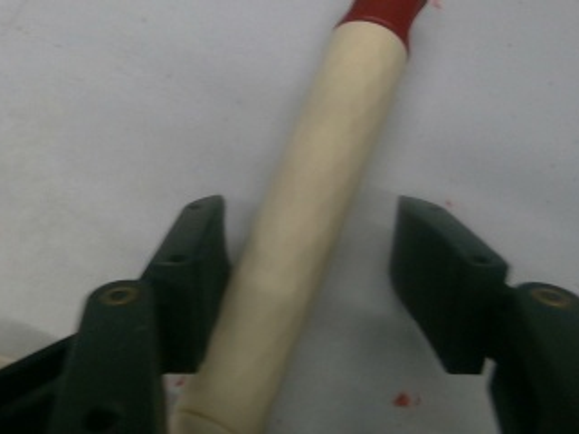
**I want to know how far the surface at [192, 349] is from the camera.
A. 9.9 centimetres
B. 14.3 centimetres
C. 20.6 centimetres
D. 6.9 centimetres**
D

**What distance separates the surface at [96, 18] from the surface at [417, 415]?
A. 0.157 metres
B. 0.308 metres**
A

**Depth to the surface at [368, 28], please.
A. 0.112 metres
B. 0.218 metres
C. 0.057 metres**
A

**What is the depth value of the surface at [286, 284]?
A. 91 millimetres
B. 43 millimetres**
A

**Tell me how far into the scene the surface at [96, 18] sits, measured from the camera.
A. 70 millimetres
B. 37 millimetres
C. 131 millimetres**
C

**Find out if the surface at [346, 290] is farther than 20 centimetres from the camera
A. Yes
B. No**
B

